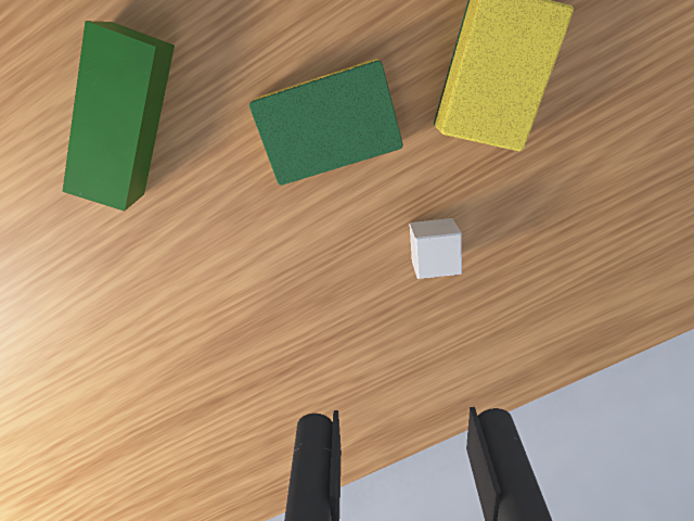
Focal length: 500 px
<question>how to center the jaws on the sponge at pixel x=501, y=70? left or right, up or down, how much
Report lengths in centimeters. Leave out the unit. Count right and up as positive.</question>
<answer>(9.6, 6.5)</answer>
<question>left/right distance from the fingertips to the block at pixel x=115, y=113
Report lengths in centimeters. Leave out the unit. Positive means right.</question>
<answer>-19.1</answer>
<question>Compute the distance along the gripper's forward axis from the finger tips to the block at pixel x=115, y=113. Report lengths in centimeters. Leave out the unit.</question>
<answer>27.7</answer>
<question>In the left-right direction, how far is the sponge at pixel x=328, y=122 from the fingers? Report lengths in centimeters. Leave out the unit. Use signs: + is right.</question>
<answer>-3.4</answer>
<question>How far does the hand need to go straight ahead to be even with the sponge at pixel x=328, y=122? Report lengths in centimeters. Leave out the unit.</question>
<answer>29.9</answer>
